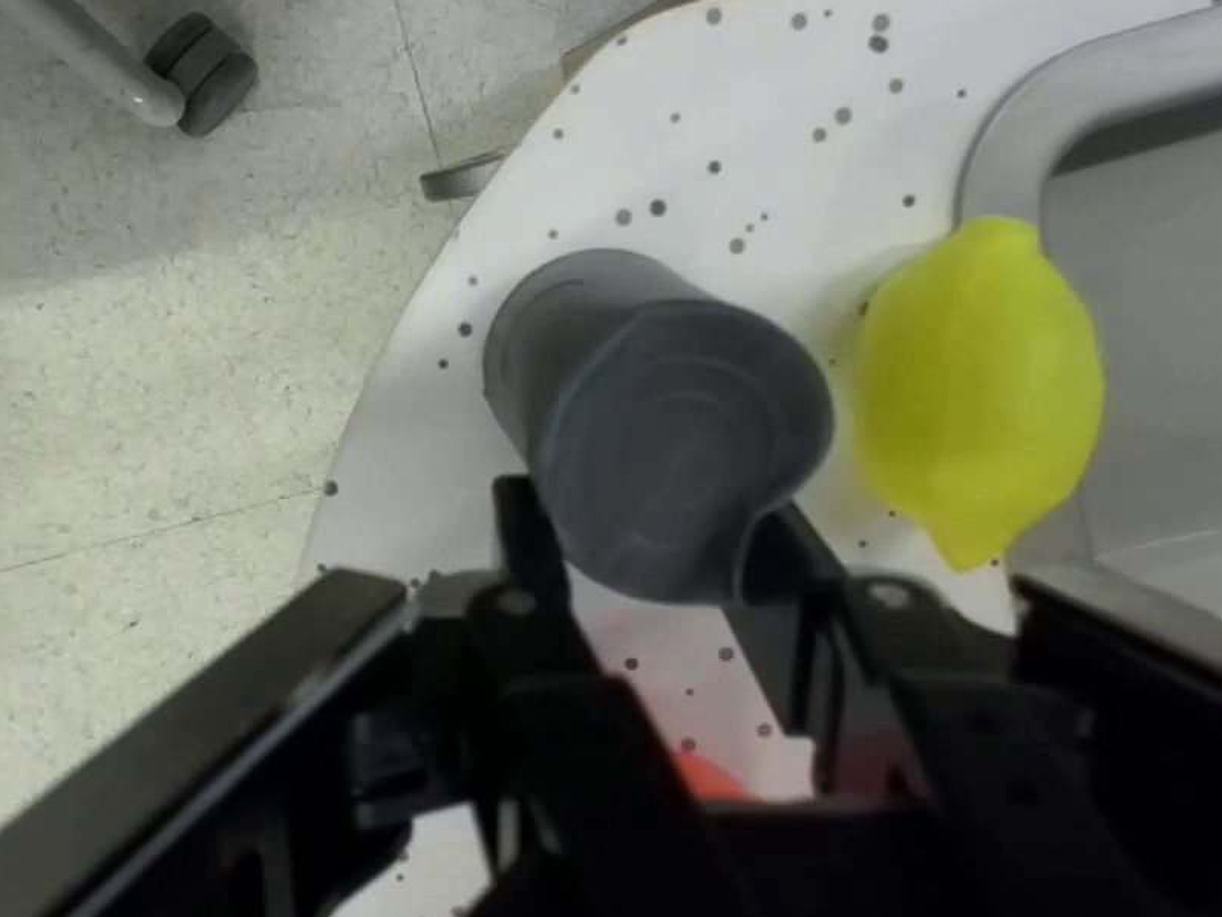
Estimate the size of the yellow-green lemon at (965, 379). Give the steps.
True span ≈ 4.7 cm
Edge pixels: (892, 271), (1053, 507)
Span in pixels = √((1053 − 892)² + (507 − 271)²) = 286 px
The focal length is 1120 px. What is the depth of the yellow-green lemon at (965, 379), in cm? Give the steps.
Depth = focal length × true span ÷ span in pixels = 1120 × 4.7 ÷ 286 = 18.4 cm
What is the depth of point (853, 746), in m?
0.123
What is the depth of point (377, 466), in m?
0.223
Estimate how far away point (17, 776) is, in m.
0.904
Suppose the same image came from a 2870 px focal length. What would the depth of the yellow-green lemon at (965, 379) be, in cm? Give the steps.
Depth = focal length × true span ÷ span in pixels = 2870 × 4.7 ÷ 286 = 47.2 cm
